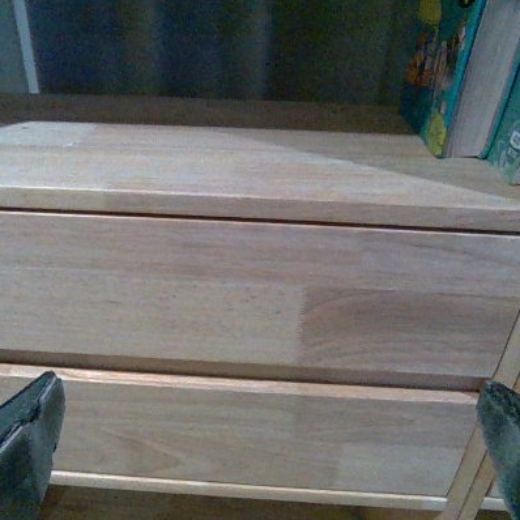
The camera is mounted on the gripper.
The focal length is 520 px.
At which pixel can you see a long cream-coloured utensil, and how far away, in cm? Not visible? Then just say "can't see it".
can't see it
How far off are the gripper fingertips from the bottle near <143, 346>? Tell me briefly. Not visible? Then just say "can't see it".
can't see it
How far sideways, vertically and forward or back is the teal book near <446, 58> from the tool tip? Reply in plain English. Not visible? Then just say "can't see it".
18.3 centimetres right, 1.7 centimetres up and 40.3 centimetres forward to reach the teal book near <446, 58>.
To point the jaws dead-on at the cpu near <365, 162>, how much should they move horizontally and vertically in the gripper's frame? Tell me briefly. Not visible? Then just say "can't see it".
can't see it
